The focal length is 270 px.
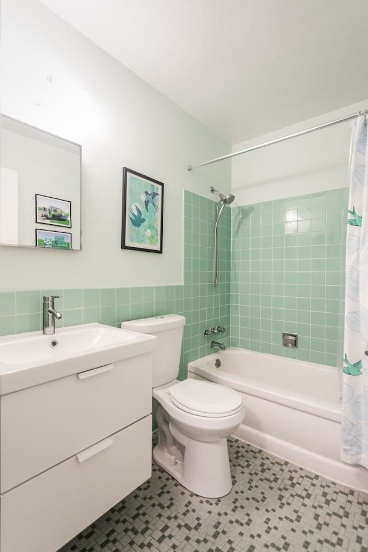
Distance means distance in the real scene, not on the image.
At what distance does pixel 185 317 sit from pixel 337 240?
1349mm

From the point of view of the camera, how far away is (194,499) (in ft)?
4.47

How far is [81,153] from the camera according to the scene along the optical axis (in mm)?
1425

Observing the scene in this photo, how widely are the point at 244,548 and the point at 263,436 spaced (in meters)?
0.72

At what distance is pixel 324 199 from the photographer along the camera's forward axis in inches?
85.4

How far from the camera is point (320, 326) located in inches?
86.0

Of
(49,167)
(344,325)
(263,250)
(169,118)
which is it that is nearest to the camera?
(49,167)

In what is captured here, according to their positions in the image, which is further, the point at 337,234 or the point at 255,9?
the point at 337,234

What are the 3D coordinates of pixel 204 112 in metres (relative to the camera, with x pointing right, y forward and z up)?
(0.17, 2.15, 1.31)

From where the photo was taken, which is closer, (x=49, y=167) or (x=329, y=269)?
(x=49, y=167)

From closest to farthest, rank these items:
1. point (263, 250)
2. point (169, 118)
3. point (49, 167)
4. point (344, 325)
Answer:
point (49, 167) < point (344, 325) < point (169, 118) < point (263, 250)

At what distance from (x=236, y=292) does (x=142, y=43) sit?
2.01 metres

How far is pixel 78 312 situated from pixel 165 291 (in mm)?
695

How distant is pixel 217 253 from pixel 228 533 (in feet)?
6.17

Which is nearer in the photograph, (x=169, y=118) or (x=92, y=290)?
(x=92, y=290)

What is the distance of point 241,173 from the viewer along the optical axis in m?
2.63

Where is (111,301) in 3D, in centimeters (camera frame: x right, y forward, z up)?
(-43, 159, -15)

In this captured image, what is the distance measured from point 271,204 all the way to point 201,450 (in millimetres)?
2003

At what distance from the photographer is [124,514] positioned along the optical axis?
4.15ft

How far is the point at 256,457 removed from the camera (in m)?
1.70

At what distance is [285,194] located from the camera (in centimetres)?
237

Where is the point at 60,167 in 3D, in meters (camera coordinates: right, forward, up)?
(-0.62, 1.33, 0.54)

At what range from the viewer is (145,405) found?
1195 mm
